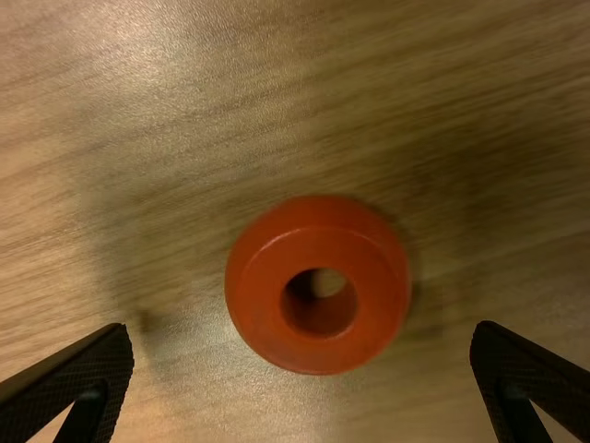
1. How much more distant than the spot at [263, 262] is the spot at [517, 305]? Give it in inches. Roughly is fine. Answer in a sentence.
Measured from the camera, the spot at [517, 305] sits behind the spot at [263, 262] by 1 inch.
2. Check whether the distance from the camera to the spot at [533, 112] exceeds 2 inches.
Yes.
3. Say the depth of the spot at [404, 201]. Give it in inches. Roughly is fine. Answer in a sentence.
As far as I can tell, the spot at [404, 201] is 4 inches from the camera.
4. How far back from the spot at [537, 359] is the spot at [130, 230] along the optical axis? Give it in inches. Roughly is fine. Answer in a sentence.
Relative to the spot at [537, 359], the spot at [130, 230] is further back by 1 inch.
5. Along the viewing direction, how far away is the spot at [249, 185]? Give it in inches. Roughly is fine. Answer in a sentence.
The distance from the camera to the spot at [249, 185] is 4 inches.
